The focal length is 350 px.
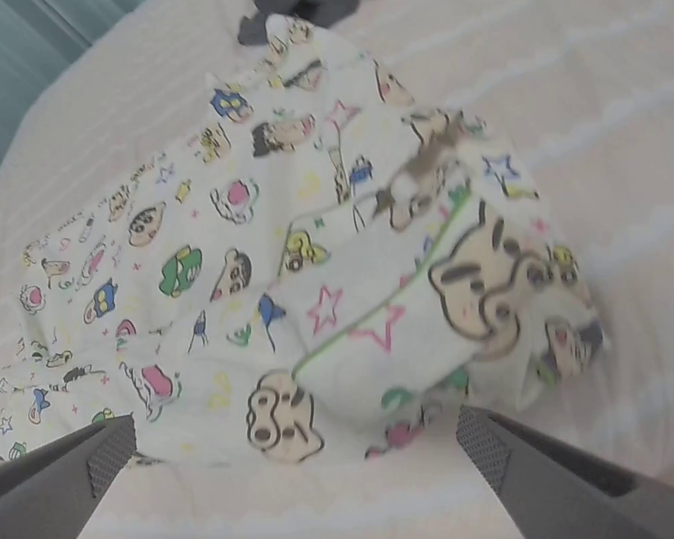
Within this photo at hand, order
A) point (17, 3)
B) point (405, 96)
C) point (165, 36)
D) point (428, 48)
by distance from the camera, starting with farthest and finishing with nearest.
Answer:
point (17, 3) > point (165, 36) > point (428, 48) > point (405, 96)

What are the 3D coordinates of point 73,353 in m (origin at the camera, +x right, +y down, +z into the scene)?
(-0.262, 0.090, 0.288)

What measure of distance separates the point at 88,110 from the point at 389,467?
0.815 meters

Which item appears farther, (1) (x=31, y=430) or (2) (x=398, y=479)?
(1) (x=31, y=430)

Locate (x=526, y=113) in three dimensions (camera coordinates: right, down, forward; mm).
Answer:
(136, -106, 219)

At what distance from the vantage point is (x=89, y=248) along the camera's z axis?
1.165ft

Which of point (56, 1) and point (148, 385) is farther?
point (56, 1)

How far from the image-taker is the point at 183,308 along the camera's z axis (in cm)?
25.9

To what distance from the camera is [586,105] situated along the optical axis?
204 millimetres

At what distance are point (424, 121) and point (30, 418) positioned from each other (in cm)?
44.9

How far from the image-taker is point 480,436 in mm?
92

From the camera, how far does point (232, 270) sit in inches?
10.10

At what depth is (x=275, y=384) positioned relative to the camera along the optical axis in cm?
18.1

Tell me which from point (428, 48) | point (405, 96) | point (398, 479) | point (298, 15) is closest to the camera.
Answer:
point (398, 479)

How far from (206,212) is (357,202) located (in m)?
0.146

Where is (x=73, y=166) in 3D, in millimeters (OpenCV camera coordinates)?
(-454, -175, 485)

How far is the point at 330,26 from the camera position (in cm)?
34.6

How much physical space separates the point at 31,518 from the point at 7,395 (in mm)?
413

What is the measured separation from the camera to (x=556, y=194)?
193 millimetres

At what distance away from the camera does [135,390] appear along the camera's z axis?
215 mm

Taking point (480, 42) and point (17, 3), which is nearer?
point (480, 42)

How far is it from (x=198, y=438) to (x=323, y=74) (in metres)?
0.292
